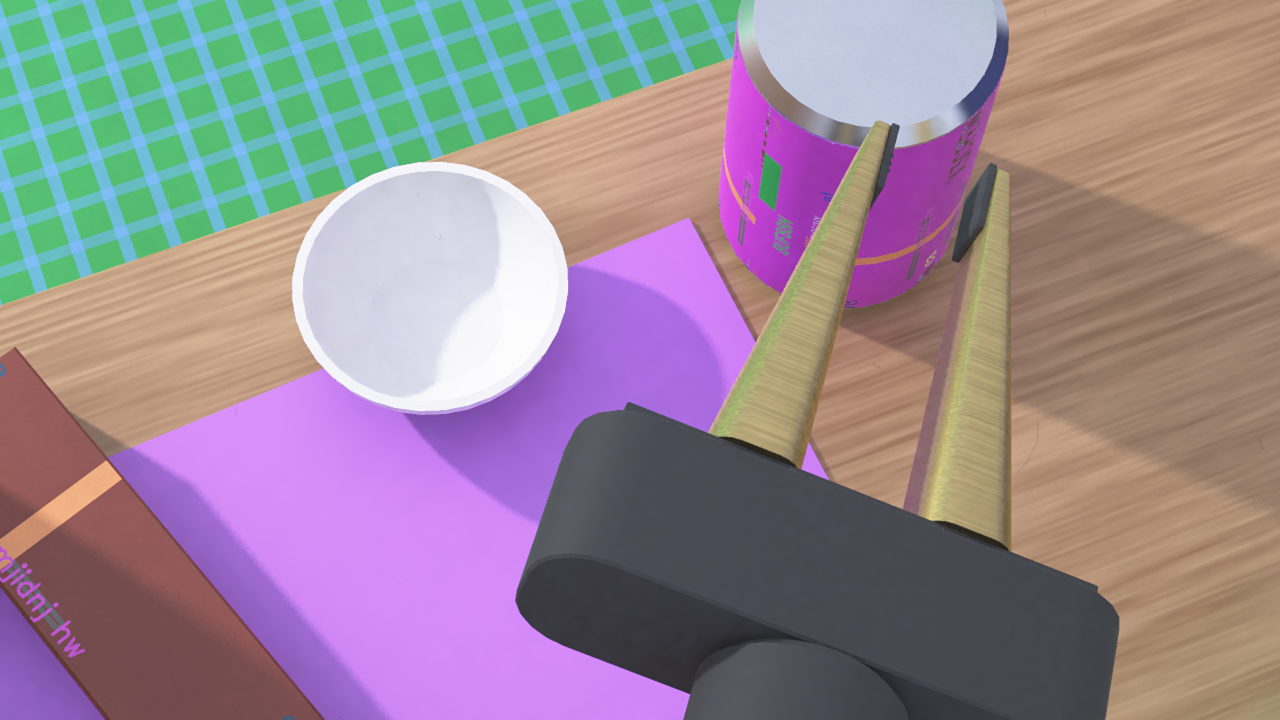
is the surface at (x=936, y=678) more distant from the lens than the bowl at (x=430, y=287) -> no
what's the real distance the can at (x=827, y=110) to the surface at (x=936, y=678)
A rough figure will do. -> roughly 20 cm
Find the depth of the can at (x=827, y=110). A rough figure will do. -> roughly 62 cm
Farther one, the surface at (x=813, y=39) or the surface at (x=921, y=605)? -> the surface at (x=813, y=39)
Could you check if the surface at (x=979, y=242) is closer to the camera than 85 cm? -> yes
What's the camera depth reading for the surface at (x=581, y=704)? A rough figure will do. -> roughly 67 cm
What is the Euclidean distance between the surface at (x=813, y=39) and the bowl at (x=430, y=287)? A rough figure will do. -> roughly 15 cm
